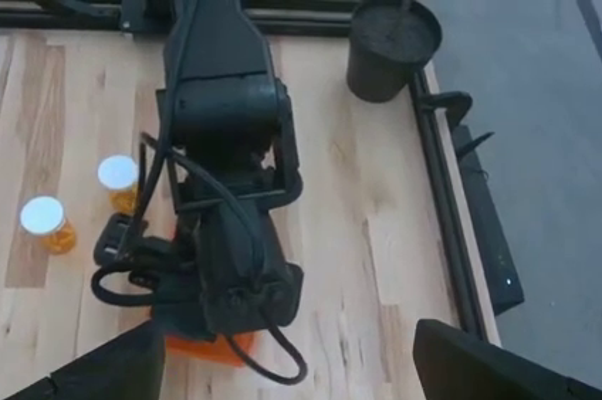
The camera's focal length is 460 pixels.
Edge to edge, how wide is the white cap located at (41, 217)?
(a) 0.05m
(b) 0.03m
(a) 0.05m
